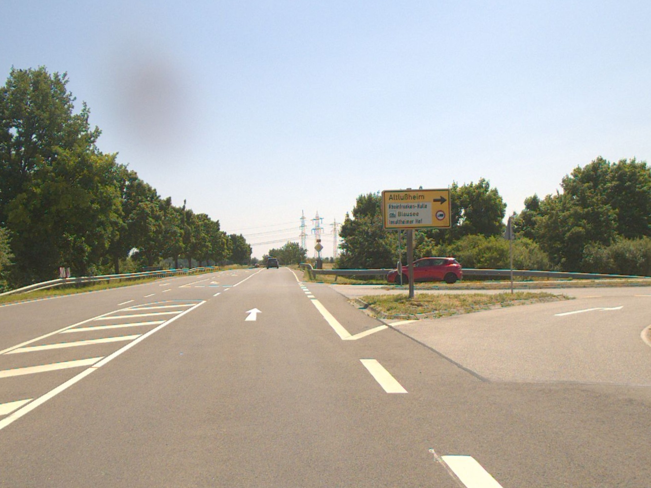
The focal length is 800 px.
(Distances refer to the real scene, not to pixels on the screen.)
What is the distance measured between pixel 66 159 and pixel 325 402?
39424 mm

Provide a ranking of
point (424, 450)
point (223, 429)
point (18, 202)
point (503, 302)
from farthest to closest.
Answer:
point (18, 202) → point (503, 302) → point (223, 429) → point (424, 450)

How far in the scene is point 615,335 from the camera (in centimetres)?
1633

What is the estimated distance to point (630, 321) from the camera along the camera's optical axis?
64.3 feet

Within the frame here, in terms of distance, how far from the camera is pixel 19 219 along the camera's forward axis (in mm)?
43826

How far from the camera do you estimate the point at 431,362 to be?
38.8ft

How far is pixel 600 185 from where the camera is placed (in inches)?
3067

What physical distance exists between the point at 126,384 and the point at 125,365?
69.6 inches

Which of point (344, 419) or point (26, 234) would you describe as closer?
point (344, 419)

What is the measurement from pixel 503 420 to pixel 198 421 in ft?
9.73

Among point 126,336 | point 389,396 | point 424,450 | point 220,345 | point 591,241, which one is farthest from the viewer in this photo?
point 591,241

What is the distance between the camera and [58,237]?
45865 mm

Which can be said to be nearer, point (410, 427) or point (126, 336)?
point (410, 427)

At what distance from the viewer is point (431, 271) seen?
140 feet

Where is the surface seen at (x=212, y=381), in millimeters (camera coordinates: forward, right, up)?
(9933, -1418, -1649)

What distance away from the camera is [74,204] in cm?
4398

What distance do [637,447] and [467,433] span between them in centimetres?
140

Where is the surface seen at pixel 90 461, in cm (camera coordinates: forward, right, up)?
(587, -176, -155)

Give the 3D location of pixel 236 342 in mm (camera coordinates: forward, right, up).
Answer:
(14584, -1642, -1724)

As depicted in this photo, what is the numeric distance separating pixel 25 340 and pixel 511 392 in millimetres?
9478

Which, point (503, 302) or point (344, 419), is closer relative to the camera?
point (344, 419)

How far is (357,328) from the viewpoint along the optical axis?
17645 mm

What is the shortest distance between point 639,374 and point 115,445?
7.49m
